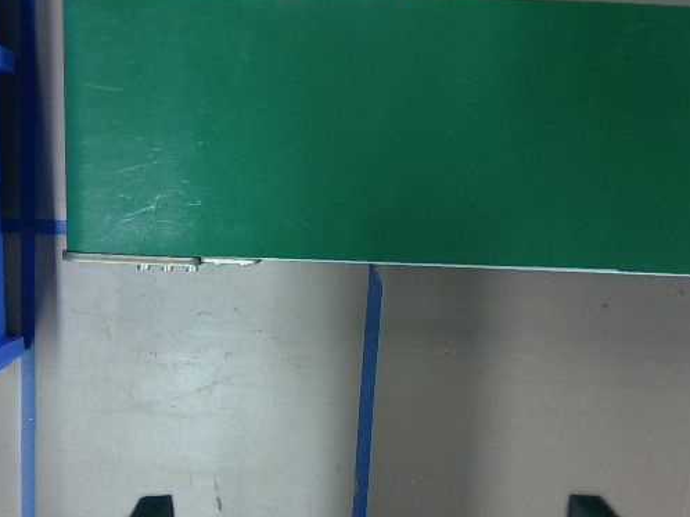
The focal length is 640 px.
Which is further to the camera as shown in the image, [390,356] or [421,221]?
[390,356]

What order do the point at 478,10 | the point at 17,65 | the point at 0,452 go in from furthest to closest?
1. the point at 0,452
2. the point at 17,65
3. the point at 478,10

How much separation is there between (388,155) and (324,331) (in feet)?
0.463

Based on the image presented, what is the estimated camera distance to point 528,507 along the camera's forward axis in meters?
0.466

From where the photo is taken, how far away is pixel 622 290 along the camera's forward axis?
0.450 meters

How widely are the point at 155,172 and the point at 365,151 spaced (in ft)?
0.393

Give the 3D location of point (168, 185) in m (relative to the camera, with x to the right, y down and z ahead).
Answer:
(-0.101, -0.042, 0.366)

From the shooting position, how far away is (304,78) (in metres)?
0.363

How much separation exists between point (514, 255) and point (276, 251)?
0.451ft

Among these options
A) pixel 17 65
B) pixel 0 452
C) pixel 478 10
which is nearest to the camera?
pixel 478 10

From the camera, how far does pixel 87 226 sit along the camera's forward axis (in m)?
0.365

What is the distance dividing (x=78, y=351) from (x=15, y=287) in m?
0.061

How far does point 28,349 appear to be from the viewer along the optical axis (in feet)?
1.450

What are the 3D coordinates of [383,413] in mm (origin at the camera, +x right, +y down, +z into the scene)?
(27, 111, 455)

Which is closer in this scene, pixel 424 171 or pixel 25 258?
pixel 424 171

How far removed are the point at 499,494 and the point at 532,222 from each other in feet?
0.695

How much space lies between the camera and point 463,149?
369 mm

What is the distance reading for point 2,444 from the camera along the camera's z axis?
1.474 feet

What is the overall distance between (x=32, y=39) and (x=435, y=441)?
15.27 inches

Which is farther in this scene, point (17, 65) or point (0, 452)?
point (0, 452)

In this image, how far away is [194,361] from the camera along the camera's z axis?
0.448 meters

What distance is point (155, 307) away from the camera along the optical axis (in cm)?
44.3

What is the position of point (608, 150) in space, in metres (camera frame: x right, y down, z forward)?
(0.150, -0.061, 0.371)
